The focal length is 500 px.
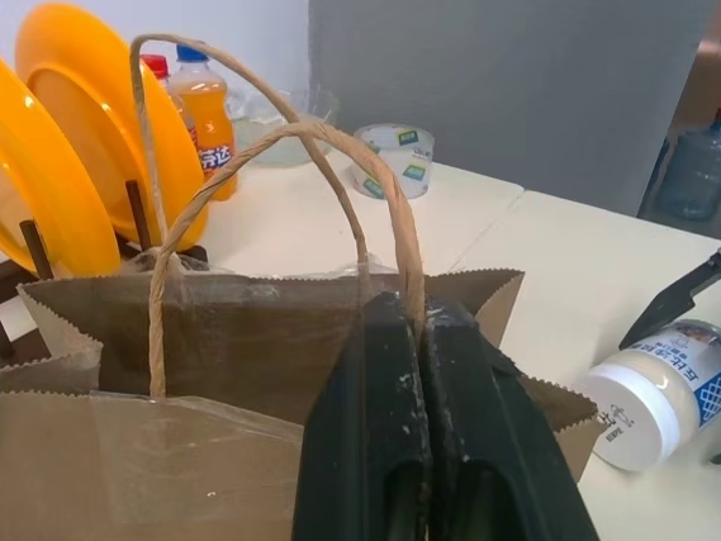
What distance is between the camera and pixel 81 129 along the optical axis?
0.35 m

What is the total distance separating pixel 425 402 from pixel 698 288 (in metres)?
0.30

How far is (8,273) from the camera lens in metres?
0.38

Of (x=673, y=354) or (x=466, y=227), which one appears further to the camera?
(x=466, y=227)

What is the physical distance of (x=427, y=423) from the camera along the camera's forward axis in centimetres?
6.6

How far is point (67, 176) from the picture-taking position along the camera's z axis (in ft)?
0.89

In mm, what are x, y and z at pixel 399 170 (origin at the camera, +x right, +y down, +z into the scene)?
(41, -105, 520)

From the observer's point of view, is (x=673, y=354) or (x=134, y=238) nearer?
(x=673, y=354)

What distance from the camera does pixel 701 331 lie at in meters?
0.30

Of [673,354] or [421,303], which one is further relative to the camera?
[673,354]

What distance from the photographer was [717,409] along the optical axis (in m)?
0.28

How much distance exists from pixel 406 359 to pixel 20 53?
1.281 ft

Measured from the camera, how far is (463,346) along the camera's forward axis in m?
0.07

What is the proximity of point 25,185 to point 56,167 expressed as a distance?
21 mm

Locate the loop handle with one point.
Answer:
[293,129]

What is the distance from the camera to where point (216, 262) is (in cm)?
45.3

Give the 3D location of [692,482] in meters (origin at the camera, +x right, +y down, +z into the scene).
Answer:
(0.183, 0.117, 0.274)

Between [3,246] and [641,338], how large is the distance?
0.43 m
